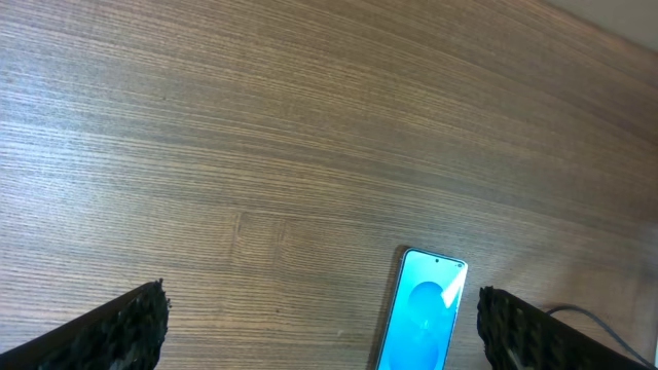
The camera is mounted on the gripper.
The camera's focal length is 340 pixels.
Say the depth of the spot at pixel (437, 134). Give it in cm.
About 32.9 cm from the camera.
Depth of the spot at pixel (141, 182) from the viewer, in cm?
Roughly 25.2 cm.
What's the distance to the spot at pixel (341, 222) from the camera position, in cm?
That's 29.8 cm.
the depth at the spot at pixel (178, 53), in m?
About 0.262 m from the camera.
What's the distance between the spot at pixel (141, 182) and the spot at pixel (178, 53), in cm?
My estimate is 10.5 cm.
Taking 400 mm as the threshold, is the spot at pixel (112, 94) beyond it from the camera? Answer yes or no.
no
